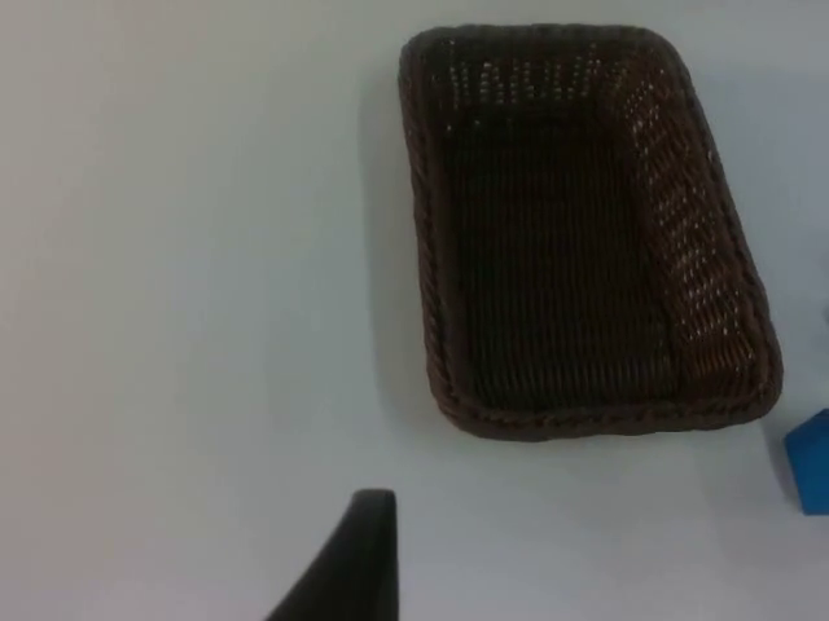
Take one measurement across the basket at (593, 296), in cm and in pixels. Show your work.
True span ~ 18.7 cm
Opposite edges: (419, 244), (735, 213)
Apparent span = sqrt((735 - 419)**2 + (244 - 213)**2) = 318 px
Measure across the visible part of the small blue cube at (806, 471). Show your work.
True span ~ 5.3 cm
Opposite edges: (806, 422), (806, 514)
Apparent span = 514 - 422 = 92 px
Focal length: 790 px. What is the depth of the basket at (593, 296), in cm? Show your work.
Depth = focal length * true span / apparent span = 790 * 18.7 / 318 = 46.5 cm
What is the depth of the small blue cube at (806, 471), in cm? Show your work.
Depth = focal length * true span / apparent span = 790 * 5.3 / 92 = 45.5 cm
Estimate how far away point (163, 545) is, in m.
0.418
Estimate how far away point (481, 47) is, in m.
0.526
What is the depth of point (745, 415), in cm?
42.1
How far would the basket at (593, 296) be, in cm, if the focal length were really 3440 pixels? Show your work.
Depth = focal length * true span / apparent span = 3440 * 18.7 / 318 = 202.3 cm
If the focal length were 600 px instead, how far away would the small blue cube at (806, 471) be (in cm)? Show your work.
Depth = focal length * true span / apparent span = 600 * 5.3 / 92 = 34.6 cm
